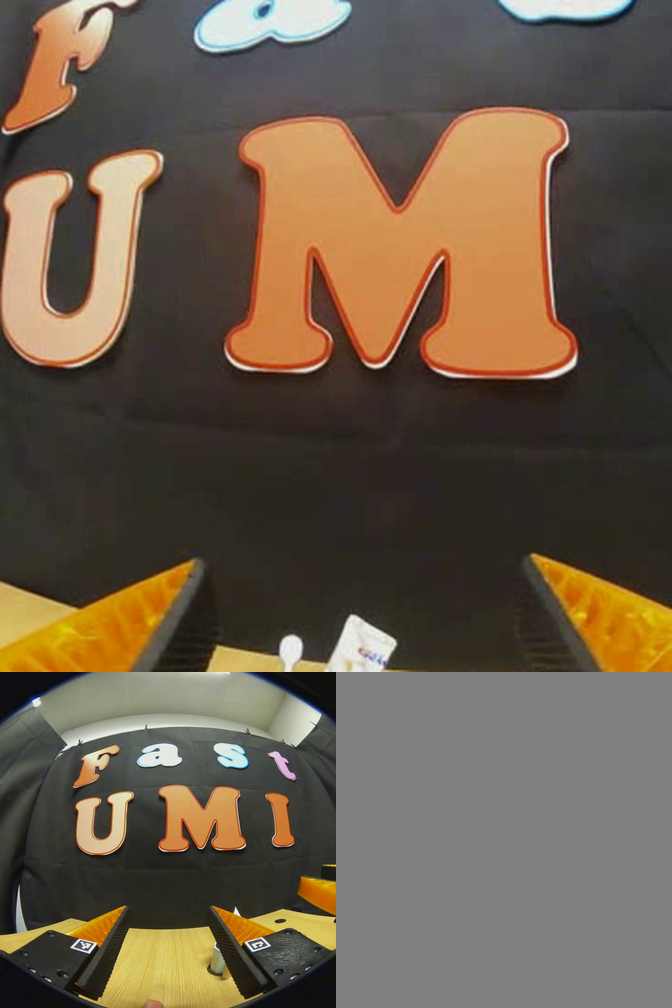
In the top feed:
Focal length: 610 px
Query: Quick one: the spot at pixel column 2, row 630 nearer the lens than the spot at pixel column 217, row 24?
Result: Yes.
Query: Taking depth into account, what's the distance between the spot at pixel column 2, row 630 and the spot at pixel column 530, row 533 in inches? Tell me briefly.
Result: About 24.2 inches, straight-line.
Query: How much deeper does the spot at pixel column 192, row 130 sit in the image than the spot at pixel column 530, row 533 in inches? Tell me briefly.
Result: Close to 6.7 inches.
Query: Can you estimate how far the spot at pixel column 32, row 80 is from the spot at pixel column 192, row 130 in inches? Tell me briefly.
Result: Close to 16.2 inches.
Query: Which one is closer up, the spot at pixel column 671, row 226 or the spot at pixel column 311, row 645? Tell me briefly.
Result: The closer one is the spot at pixel column 671, row 226.
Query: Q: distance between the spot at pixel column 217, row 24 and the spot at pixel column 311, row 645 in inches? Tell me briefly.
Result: Roughly 35.3 inches in a straight line.
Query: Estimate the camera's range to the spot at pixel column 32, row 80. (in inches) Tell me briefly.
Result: I'd estimate 32.2 inches.
